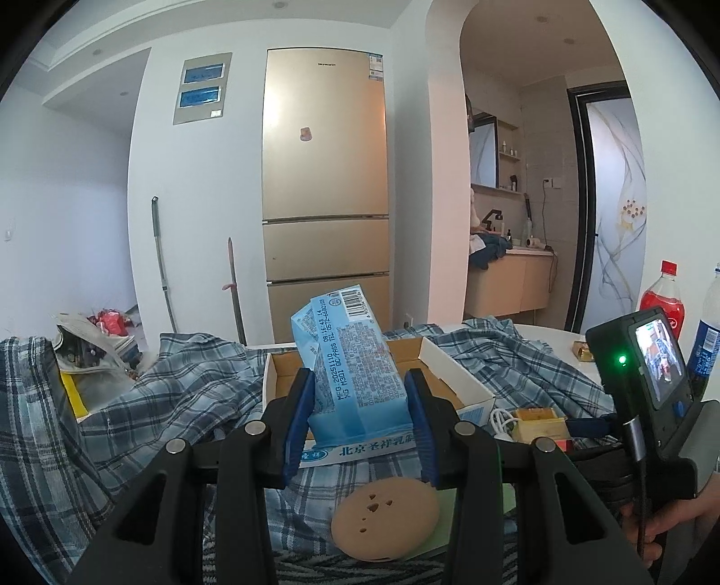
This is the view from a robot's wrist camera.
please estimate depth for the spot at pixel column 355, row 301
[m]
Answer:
0.131
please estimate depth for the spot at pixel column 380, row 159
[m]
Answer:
1.050
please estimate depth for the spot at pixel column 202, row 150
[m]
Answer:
1.226
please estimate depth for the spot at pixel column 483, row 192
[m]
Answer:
1.758
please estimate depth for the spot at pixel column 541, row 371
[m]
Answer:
0.333
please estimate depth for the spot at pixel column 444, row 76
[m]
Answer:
1.050
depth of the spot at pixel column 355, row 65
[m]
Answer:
0.881
